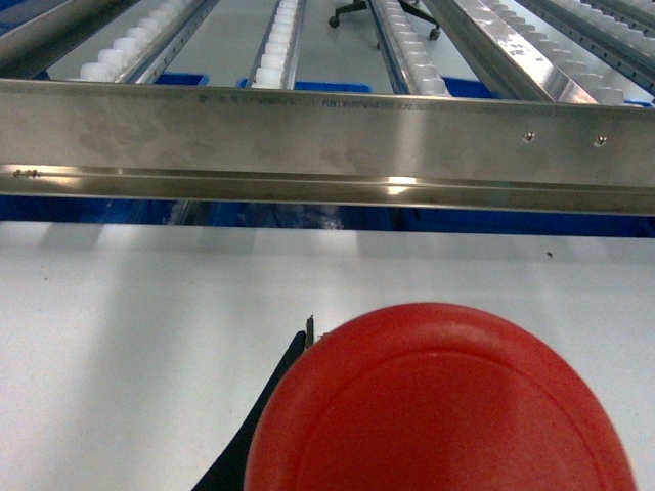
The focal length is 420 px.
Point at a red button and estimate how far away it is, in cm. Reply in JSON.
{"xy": [440, 410], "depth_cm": 6.3}
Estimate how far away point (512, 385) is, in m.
0.065
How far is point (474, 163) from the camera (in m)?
0.313
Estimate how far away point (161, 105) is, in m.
0.277
